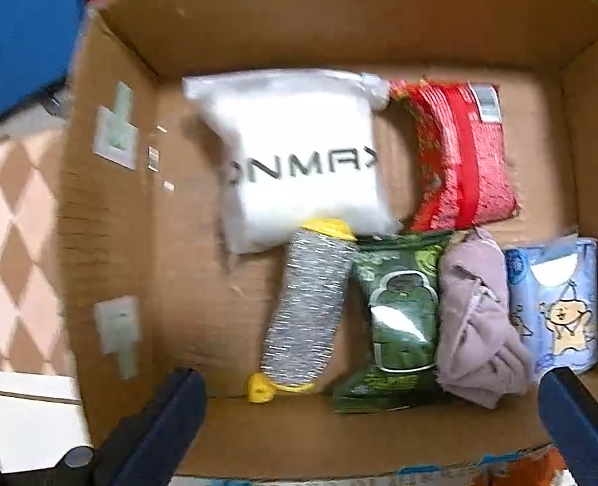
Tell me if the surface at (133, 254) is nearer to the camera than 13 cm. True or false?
false
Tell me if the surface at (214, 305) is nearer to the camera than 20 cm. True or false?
false
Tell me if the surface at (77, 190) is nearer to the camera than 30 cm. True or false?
true
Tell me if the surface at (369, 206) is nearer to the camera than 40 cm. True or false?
true
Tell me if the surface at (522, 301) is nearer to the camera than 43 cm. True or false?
true
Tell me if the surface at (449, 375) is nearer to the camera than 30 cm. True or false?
true
